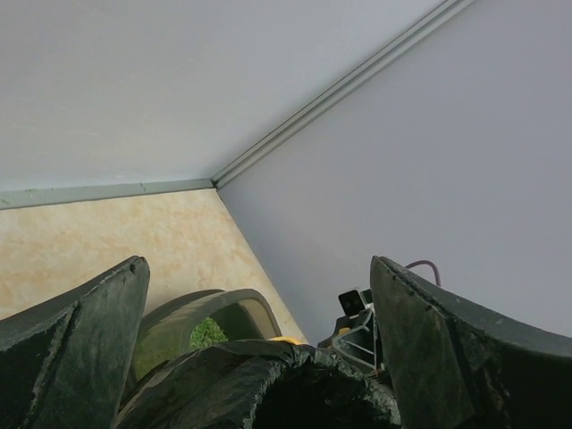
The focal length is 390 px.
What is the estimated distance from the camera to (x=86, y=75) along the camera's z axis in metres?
0.361

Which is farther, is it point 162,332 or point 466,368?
point 162,332

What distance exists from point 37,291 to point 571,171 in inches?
33.72

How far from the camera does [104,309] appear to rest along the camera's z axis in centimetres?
10.2

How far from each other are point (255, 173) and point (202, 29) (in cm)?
52.2

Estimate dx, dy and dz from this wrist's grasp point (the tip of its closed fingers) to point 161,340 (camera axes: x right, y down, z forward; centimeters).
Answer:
(-11.5, 10.8, 23.2)

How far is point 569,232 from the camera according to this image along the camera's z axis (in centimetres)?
73.6

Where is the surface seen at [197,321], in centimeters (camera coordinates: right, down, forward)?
(-9.6, 11.5, 40.9)

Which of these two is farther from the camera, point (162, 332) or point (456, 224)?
point (456, 224)

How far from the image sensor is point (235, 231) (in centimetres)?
84.5

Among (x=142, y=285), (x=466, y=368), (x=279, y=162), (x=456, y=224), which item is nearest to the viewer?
(x=466, y=368)

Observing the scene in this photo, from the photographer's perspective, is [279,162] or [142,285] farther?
[279,162]

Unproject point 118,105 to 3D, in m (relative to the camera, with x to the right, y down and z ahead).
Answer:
(-0.197, -0.128, 0.438)

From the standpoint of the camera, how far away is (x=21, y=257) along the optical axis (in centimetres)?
38.7

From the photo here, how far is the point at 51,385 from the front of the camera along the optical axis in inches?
2.96

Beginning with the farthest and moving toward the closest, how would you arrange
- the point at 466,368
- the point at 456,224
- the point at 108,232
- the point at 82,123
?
1. the point at 456,224
2. the point at 108,232
3. the point at 82,123
4. the point at 466,368

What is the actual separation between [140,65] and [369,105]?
0.540m

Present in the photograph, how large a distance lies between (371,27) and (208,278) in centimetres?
51.8

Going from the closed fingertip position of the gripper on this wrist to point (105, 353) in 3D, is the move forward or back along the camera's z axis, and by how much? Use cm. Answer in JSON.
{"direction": "back", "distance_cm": 4.6}

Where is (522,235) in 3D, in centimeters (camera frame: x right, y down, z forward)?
(44.6, 4.0, 76.2)

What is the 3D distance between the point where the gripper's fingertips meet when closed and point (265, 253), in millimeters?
789

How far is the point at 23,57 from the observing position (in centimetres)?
29.8

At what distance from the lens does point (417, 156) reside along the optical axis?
2.641 feet

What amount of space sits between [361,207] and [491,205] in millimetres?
246

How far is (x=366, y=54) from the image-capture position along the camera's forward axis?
0.787m

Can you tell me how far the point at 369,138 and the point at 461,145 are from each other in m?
0.176

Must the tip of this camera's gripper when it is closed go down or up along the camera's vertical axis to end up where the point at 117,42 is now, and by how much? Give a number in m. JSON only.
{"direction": "up", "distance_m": 0.180}
